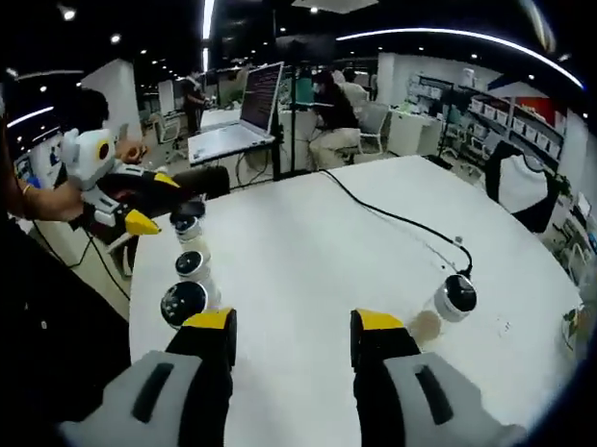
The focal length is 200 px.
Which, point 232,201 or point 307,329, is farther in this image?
point 232,201

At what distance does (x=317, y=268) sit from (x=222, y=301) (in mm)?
124

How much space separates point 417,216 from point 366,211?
10.0 cm

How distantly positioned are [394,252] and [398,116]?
5.908 ft

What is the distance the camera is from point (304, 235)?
0.284 meters

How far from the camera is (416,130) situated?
146.9cm

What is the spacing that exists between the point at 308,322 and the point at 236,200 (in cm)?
22.3

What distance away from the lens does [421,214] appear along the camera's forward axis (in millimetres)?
318

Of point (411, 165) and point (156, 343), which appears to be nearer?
point (156, 343)

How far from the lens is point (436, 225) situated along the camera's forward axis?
0.302 meters

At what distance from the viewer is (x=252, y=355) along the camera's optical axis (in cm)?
18.0

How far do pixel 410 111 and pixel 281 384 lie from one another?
2073mm

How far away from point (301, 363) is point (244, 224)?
0.206 metres

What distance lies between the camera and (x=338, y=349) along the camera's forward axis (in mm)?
187

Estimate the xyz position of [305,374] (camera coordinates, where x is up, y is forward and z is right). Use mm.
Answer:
(-158, 169, 9)

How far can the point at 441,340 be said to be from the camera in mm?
180

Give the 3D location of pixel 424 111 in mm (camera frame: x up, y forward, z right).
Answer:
(1026, 1401, 1172)

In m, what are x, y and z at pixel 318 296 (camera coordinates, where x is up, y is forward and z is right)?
(-0.087, 0.229, 0.024)

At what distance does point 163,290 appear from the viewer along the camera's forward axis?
0.217 meters

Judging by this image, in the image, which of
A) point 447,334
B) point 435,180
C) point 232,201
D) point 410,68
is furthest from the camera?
point 410,68

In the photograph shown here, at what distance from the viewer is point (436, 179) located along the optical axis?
0.393 m

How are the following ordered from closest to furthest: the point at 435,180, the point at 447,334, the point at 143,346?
1. the point at 143,346
2. the point at 447,334
3. the point at 435,180

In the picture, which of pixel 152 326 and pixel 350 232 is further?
pixel 350 232
